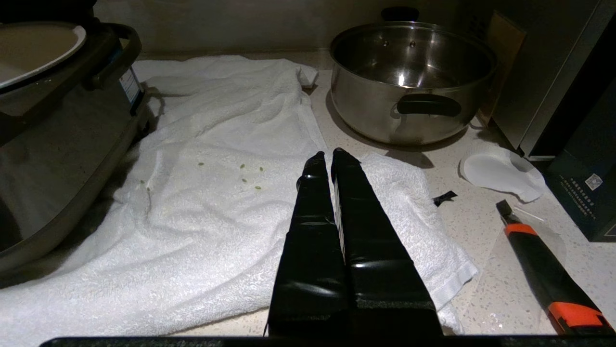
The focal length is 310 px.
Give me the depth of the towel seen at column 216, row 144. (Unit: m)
0.478m.

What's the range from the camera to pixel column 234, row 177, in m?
0.426m.

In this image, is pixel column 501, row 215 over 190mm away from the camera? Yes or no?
Yes.

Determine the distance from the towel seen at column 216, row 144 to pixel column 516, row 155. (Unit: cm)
44.8cm.

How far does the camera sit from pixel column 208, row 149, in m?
0.466m.

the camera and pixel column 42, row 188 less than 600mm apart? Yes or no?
Yes.

